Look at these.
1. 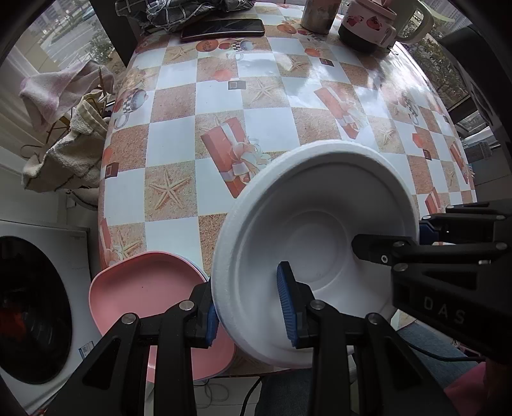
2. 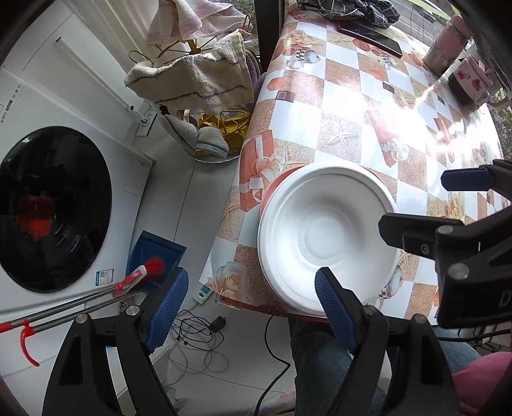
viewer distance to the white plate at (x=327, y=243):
0.193 m
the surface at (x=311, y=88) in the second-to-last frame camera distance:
0.244 m
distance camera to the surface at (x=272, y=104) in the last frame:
0.236 m
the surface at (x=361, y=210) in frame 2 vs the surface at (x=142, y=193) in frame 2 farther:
the surface at (x=142, y=193) in frame 2
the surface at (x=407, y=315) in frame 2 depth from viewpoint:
0.191 m
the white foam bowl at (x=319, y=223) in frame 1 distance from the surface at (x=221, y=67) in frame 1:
0.281 m
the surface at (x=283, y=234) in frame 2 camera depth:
0.180 m
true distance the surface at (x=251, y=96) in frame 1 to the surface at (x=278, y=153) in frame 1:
0.098 m
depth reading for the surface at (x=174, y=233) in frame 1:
0.205 m
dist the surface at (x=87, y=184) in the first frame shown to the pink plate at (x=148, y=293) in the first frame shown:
0.359 m
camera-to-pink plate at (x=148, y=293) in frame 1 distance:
0.175 m
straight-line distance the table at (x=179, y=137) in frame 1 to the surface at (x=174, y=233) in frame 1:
0.120 m
